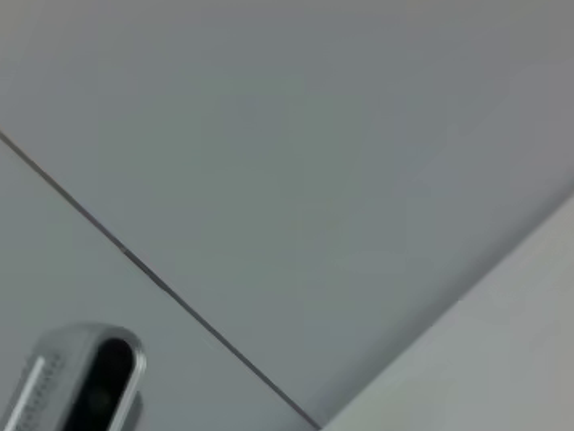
point (523, 251) vs point (42, 52), which is further away
A) point (523, 251)
B) point (42, 52)
A) point (523, 251)
Say whether point (320, 425) is located less than 40 centimeters from the camera that shot this.
A) Yes
B) No
B) No
What is the distance between the camera and point (221, 190)?
A) 68 centimeters
B) 130 centimeters
A) 68 centimeters
How far back from the lens is point (116, 322)?
A) 34 centimeters
B) 69 centimeters
B) 69 centimeters
If I'm looking through this camera, how far away is point (192, 290)?
A) 43 centimeters
B) 181 centimeters
C) 70 centimeters
D) 112 centimeters
C) 70 centimeters
